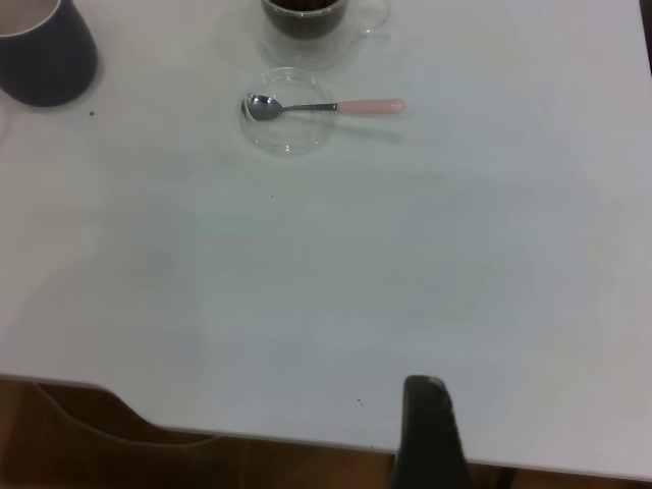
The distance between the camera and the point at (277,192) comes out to 21.0 inches.
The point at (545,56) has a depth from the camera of 23.5 inches.
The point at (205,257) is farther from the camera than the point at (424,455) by 16.3 inches.
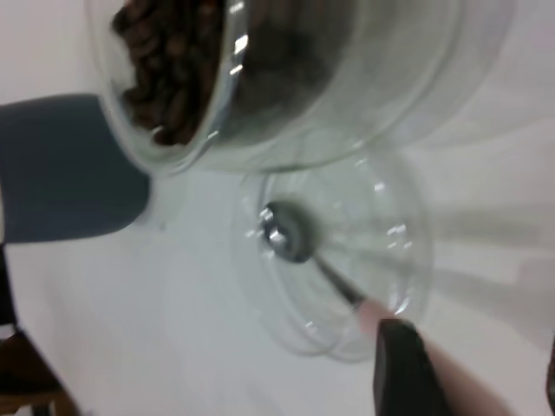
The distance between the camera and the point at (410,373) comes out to 3.8 inches.
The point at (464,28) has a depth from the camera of 5.9 inches.
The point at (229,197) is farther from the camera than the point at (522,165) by 4.9 inches.
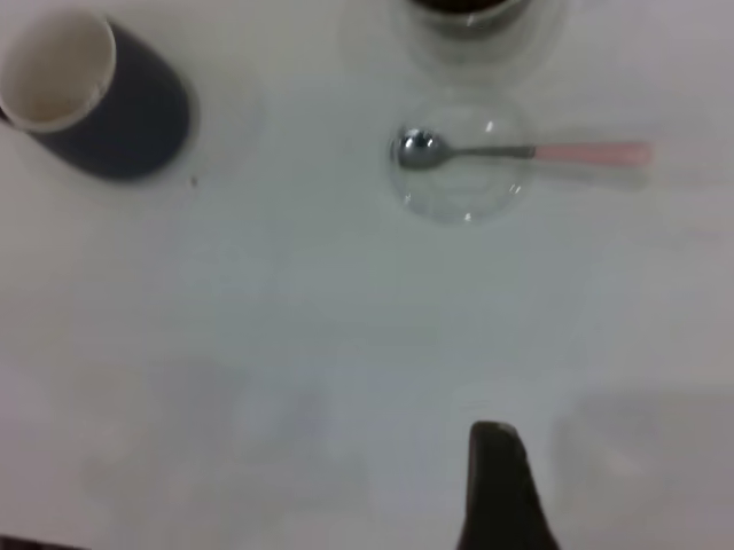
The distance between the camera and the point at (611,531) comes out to 14.6 inches.
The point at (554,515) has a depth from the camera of 14.9 inches.
